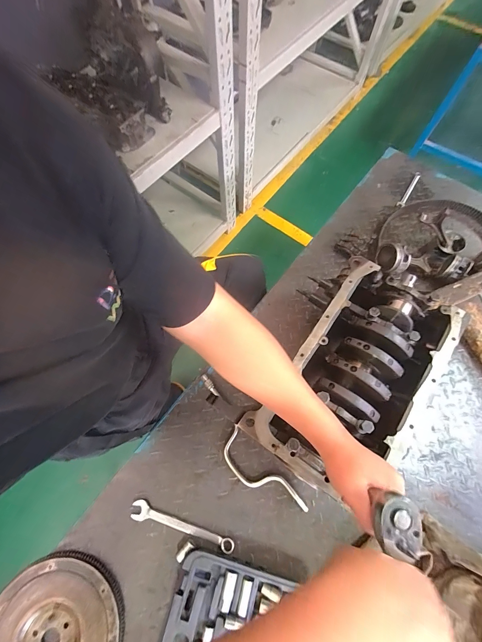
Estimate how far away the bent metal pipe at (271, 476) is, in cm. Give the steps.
Edges: (232, 428), (306, 513)
Physical size across the view ~ 26.9 cm
Size in the image = sqrt((306 - 232)**2 + (513 - 428)**2) = 113 px
Focal length ~ 280 px
Distance = focal length * physical size / size in the image = 280 * 26.9 / 113 = 66.7 cm
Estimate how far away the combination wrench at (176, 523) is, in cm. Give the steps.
Edges: (130, 506), (235, 545)
Physical size across the view ~ 25.3 cm
Size in the image = sqrt((235 - 130)**2 + (545 - 506)**2) = 112 px
Distance = focal length * physical size / size in the image = 280 * 25.3 / 112 = 63.2 cm
